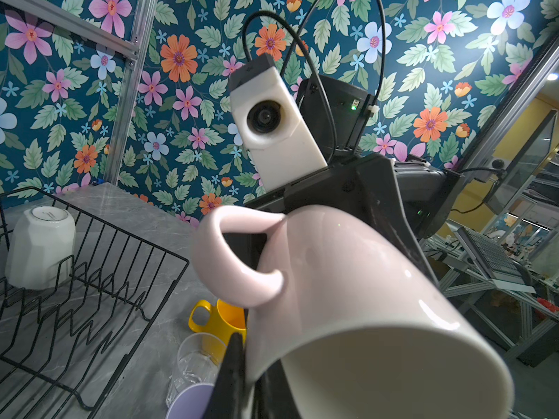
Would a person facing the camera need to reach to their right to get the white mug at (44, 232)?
yes
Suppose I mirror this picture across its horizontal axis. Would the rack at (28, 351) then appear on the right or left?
left
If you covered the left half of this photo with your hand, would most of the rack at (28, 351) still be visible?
no
